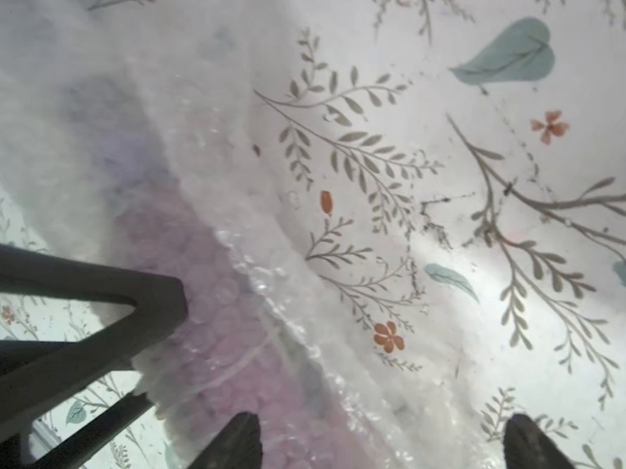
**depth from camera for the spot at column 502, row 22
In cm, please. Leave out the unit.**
11.4

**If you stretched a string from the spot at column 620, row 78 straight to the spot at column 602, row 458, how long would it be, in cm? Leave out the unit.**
12.8

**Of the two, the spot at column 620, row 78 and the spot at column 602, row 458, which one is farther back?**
spot at column 602, row 458

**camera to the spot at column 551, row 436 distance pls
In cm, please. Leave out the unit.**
13.0

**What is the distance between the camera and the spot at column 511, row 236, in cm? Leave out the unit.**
12.5

